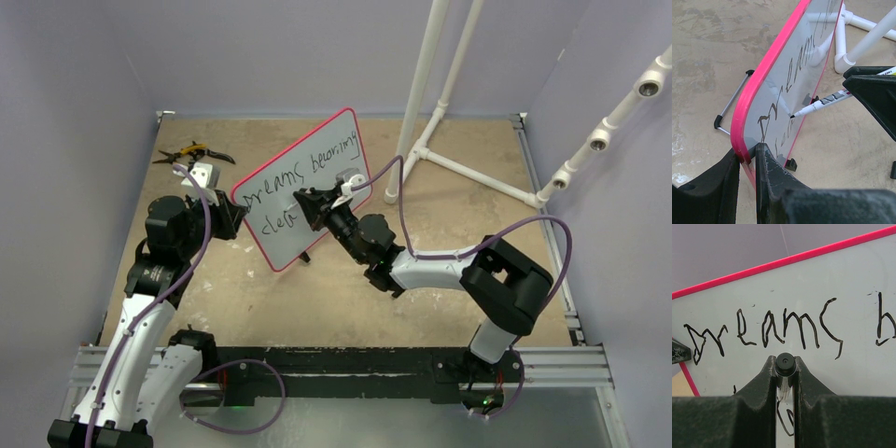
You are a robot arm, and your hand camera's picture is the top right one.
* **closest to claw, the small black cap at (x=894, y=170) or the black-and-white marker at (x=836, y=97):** The black-and-white marker.
